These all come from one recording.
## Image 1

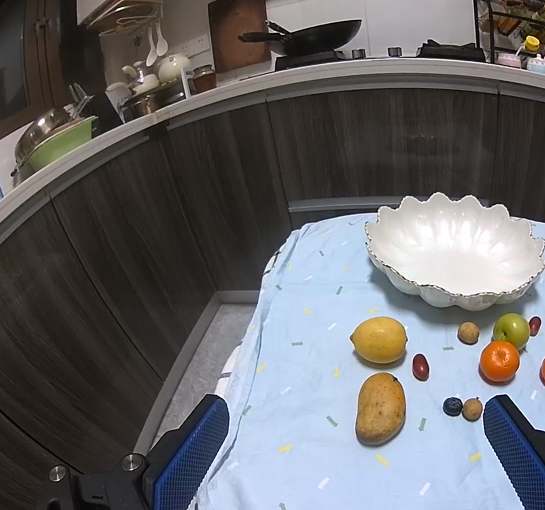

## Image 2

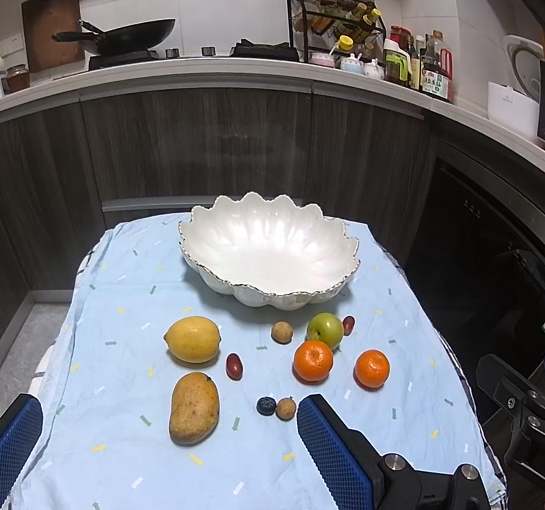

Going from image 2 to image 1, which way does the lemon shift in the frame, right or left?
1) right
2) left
1
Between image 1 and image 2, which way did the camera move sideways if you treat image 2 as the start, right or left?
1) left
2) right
1
